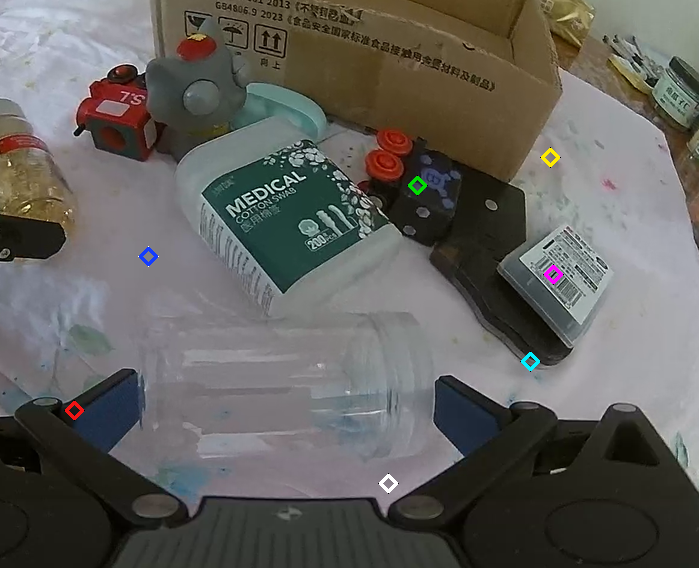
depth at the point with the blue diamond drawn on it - 18.8 cm
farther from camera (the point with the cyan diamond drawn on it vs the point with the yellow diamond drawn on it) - the point with the yellow diamond drawn on it
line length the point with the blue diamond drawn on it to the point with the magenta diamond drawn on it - 19.4 cm
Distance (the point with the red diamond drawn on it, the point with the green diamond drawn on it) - 17.5 cm
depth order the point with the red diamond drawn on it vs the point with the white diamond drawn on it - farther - the point with the white diamond drawn on it
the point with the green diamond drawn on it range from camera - 21.1 cm
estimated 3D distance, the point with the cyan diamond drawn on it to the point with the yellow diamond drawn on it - 17.4 cm
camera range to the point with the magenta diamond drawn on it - 20.8 cm
